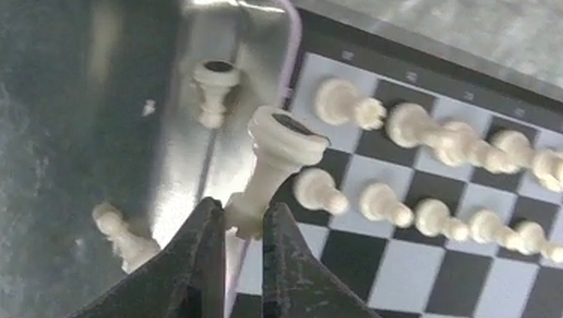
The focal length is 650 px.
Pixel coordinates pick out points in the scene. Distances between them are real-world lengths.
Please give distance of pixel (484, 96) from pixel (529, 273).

Roughly 10 cm.

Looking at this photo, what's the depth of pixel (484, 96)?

Roughly 28 cm.

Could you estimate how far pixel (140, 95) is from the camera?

Roughly 23 cm.

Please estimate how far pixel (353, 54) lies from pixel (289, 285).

Roughly 17 cm.

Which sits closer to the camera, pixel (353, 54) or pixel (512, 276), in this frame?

Pixel (353, 54).

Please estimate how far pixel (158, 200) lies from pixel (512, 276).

Roughly 18 cm.

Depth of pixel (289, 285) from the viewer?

Roughly 9 cm.

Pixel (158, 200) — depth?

Roughly 24 cm.

